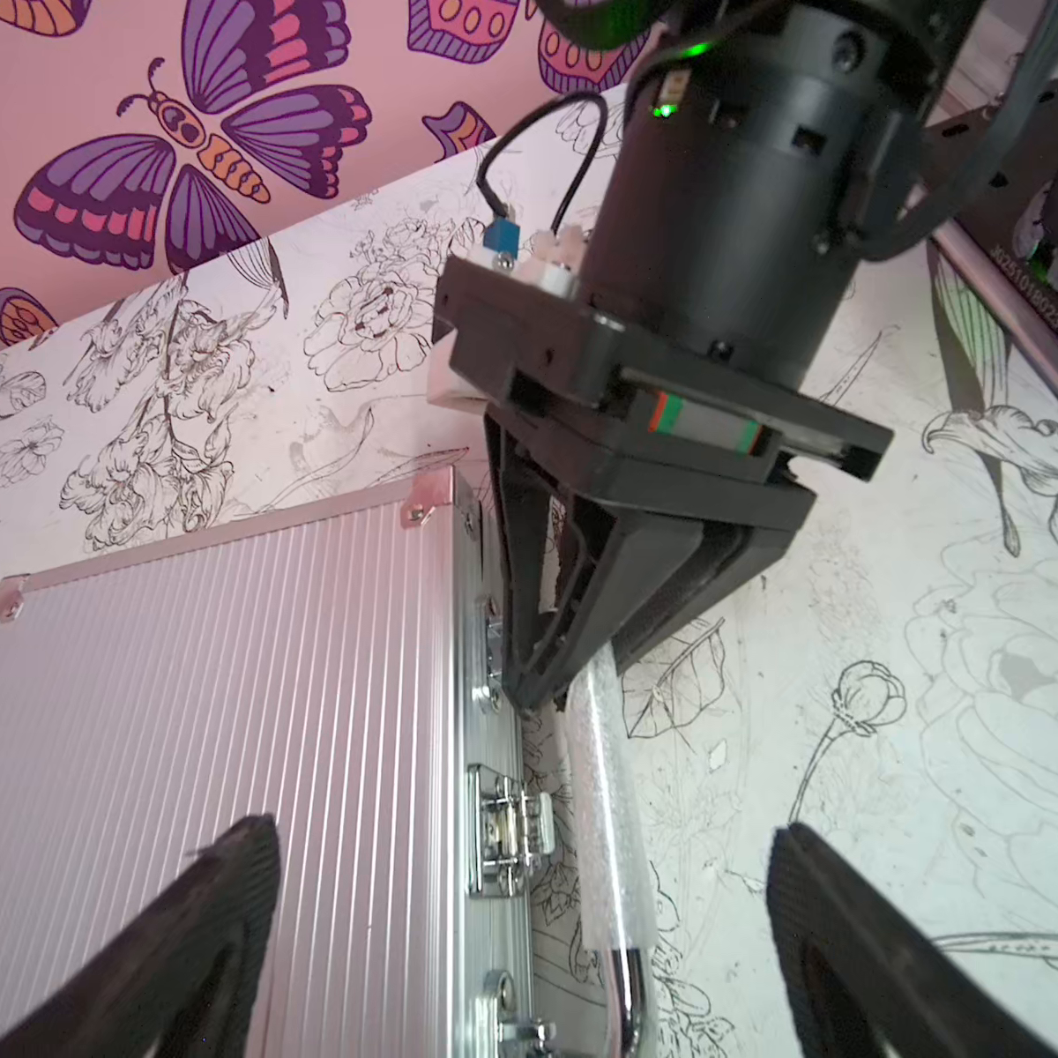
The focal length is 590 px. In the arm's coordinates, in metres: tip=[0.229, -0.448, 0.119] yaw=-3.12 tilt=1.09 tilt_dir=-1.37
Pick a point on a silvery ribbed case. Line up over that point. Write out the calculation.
Silvery ribbed case: at (232, 670)
Spot straight below the gripper: (603, 880)
Gap right in the image ≈ -0.111 m
Gap up in the image ≈ 0.055 m
Image right, in the arm's axes = (cos(yaw), sin(yaw)) = (cos(-3.12), sin(-3.12)) = (-1.000, -0.022)
Image up, in the arm's axes = (-sin(yaw), cos(yaw)) = (0.022, -1.000)
Move = gap right * image right + gap up * image up = -0.111 * (-1.000, -0.022) + 0.055 * (0.022, -1.000) = (0.112, -0.053) m
Goal = tip + move = (0.229, -0.448) + (0.112, -0.053) = (0.341, -0.501) m
Length of the move = sqrt(0.112^2 + (-0.053)^2) = 0.124 m
Lined up before moving (within 0.02 m)? 0.124 >= 0.02, so no
